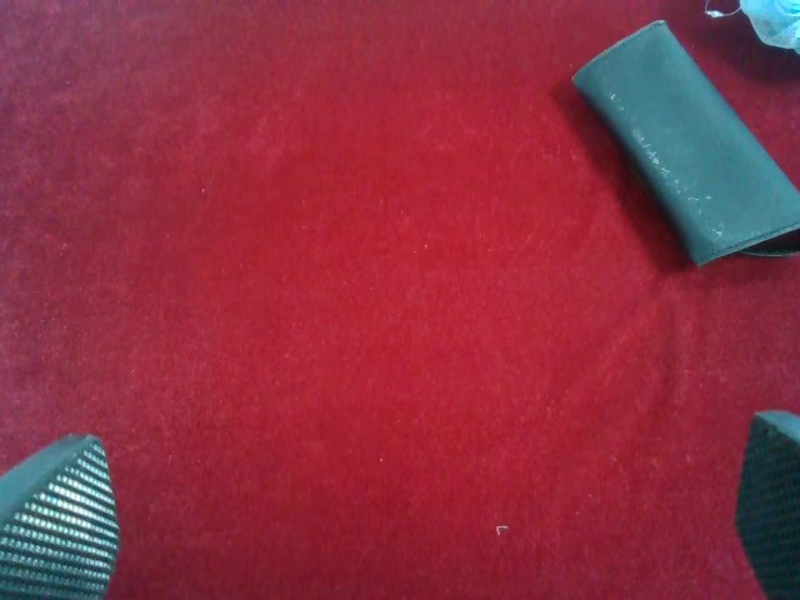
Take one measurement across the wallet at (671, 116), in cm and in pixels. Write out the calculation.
Physical size ≈ 16.6 cm
Endpoints: (620, 40), (766, 256)
Size in the image = √((766 − 620)² + (256 − 40)²) = 261 px
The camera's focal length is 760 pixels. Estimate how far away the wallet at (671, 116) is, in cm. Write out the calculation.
Distance from the camera = focal length × physical size / size in the image = 760 × 16.6 / 261 = 48.3 cm
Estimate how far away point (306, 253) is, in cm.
44.4
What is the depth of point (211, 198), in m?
0.467
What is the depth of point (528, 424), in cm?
38.5
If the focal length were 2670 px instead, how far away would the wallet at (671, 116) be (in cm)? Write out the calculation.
Distance from the camera = focal length × physical size / size in the image = 2670 × 16.6 / 261 = 169.8 cm
